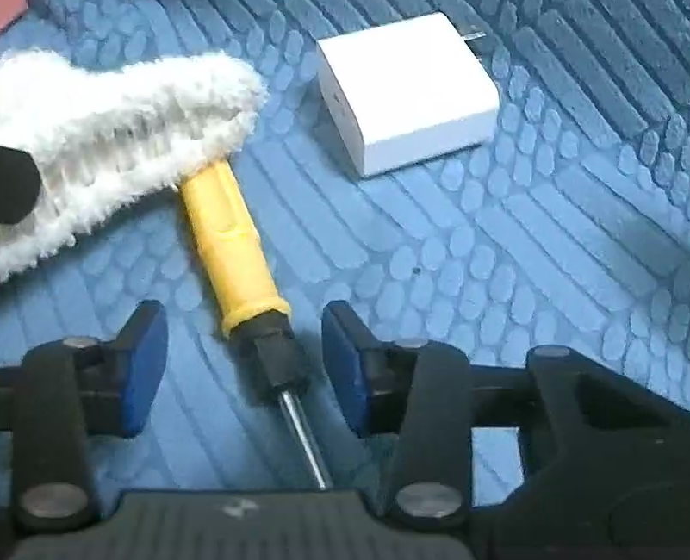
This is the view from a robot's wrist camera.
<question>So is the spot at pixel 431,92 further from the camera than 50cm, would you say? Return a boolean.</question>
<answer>False</answer>
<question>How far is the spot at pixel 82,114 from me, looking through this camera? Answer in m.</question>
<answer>Maybe 0.154m.</answer>
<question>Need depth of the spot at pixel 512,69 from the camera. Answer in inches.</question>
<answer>Somewhere near 9.3in.</answer>
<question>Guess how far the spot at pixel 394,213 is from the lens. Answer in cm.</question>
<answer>Somewhere near 21.8cm.</answer>
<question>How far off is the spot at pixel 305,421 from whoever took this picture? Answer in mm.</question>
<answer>About 169mm from the camera.</answer>
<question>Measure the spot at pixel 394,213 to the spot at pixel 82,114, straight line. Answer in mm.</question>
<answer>roughly 109mm</answer>
